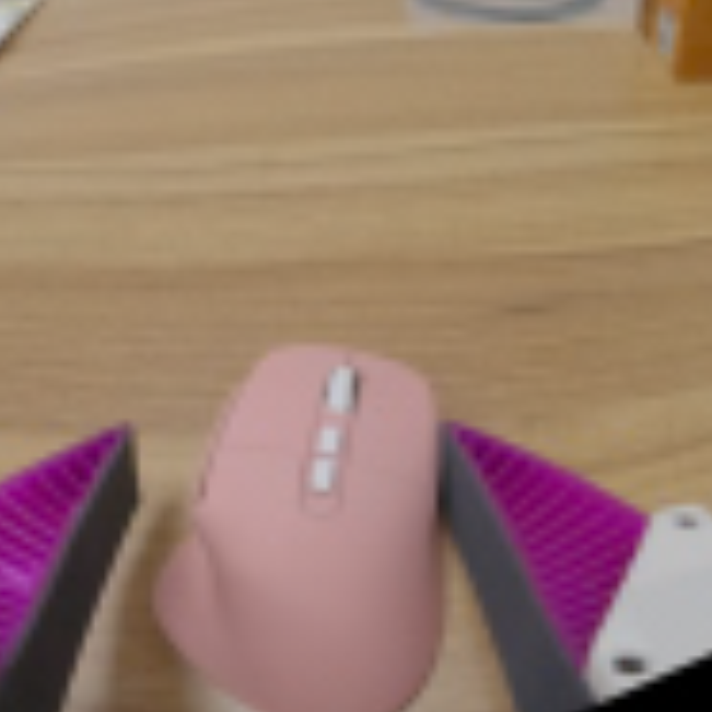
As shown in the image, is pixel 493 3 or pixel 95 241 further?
pixel 493 3

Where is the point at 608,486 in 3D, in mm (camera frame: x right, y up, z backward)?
(83, -47, -208)

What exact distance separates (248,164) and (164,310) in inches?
3.91

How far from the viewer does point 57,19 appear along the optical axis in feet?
1.530

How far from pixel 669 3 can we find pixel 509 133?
0.473ft

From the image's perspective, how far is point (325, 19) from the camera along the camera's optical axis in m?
0.420

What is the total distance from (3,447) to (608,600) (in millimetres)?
213

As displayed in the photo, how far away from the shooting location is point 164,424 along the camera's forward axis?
233mm

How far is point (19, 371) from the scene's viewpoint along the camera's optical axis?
248 millimetres

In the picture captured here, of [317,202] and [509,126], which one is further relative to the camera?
[509,126]

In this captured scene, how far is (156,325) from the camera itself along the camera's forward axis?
0.857ft

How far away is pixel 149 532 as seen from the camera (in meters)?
0.208

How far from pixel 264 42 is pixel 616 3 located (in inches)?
10.25

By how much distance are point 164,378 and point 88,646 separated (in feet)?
0.350

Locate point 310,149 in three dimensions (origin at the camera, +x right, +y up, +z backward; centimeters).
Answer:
(-2.2, 10.4, -32.6)

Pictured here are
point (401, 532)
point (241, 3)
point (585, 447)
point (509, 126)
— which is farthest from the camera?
point (241, 3)

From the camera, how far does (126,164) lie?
32.9 centimetres

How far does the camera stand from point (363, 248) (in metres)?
0.281

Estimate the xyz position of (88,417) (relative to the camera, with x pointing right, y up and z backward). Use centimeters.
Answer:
(-9.7, -2.6, -23.5)

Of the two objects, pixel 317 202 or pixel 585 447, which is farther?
pixel 317 202

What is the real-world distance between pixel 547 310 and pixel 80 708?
21.5cm

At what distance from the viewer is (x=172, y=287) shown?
0.275 m

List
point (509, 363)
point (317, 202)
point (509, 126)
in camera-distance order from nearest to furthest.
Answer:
point (509, 363)
point (317, 202)
point (509, 126)
